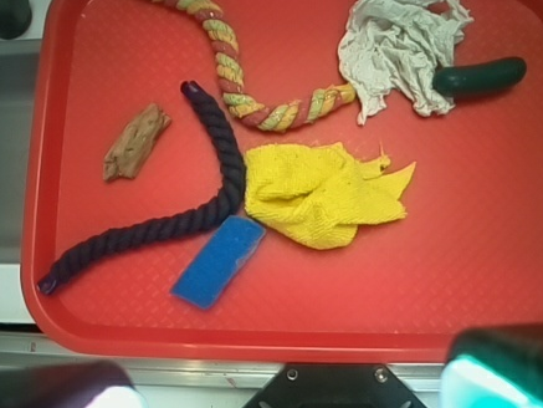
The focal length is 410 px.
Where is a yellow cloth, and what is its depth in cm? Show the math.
Position in the image: (318, 194)
Endpoints: (246, 194), (400, 198)
Span in the image = √((400 - 246)² + (198 - 194)²) = 154 px
Actual span ≈ 11.2 cm
Depth = focal length × actual span / span in the image = 410 × 11.2 / 154 = 29.8 cm
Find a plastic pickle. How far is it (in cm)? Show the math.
Position in the image: (481, 76)
Endpoints: (477, 64), (482, 95)
Span in the image = √((482 - 477)² + (95 - 64)²) = 31 px
Actual span ≈ 2.3 cm
Depth = focal length × actual span / span in the image = 410 × 2.3 / 31 = 30.4 cm
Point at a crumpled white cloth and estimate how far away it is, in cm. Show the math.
Position in the image: (399, 34)
Endpoints: (345, 30), (454, 55)
Span in the image = √((454 - 345)² + (55 - 30)²) = 112 px
Actual span ≈ 8.5 cm
Depth = focal length × actual span / span in the image = 410 × 8.5 / 112 = 31.1 cm
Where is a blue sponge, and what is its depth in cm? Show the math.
Position in the image: (220, 261)
Endpoints: (188, 301), (251, 220)
Span in the image = √((251 - 188)² + (301 - 220)²) = 103 px
Actual span ≈ 7.2 cm
Depth = focal length × actual span / span in the image = 410 × 7.2 / 103 = 28.7 cm
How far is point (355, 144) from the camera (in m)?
0.307
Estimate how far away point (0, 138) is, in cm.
31.3
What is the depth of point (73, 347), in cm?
28.1
